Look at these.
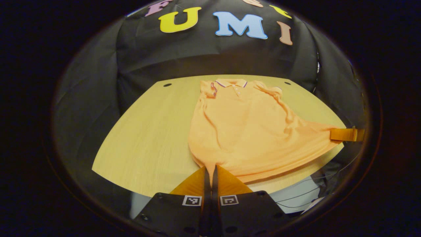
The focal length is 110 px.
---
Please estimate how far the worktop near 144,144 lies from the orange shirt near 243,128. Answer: It comes to 0.281 metres.
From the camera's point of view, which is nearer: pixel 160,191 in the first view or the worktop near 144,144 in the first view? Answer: Looks like pixel 160,191 in the first view.
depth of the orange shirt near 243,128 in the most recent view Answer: Roughly 0.277 metres.
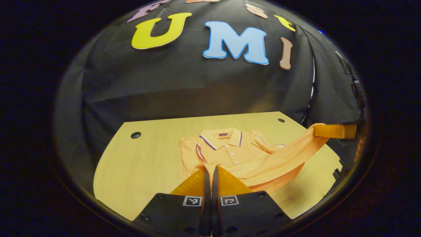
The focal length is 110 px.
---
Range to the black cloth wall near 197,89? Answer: 0.526 metres.
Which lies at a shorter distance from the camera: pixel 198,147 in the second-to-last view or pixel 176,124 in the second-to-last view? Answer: Pixel 198,147 in the second-to-last view is closer.
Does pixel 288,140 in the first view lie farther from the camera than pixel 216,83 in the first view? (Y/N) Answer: N
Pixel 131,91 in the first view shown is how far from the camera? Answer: Its depth is about 0.769 metres.
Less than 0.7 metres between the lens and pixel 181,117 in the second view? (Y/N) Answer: Y
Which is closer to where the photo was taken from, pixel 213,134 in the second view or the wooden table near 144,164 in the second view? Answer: The wooden table near 144,164 in the second view sits closer.
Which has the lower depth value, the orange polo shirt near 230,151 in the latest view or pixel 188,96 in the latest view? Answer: It looks like the orange polo shirt near 230,151 in the latest view is nearer.
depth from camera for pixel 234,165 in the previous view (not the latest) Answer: That's 0.183 metres.
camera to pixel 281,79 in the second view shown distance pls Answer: It's about 0.568 metres away.
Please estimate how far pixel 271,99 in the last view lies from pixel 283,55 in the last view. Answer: Estimated: 0.384 metres.
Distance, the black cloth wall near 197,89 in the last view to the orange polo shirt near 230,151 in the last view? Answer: It's about 0.383 metres.
